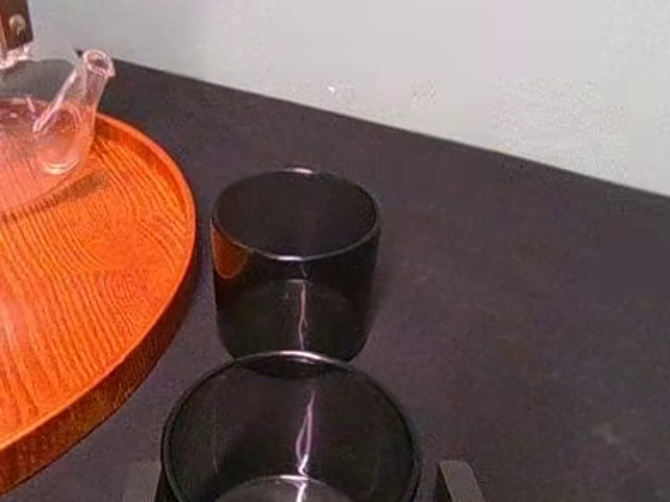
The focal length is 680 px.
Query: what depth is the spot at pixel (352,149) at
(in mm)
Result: 430 millimetres
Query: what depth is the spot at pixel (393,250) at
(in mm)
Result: 342 millimetres
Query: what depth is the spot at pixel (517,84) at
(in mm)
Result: 425 millimetres
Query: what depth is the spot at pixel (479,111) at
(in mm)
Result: 444 millimetres
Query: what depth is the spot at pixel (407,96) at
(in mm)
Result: 459 millimetres
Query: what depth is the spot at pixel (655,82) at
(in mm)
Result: 392 millimetres
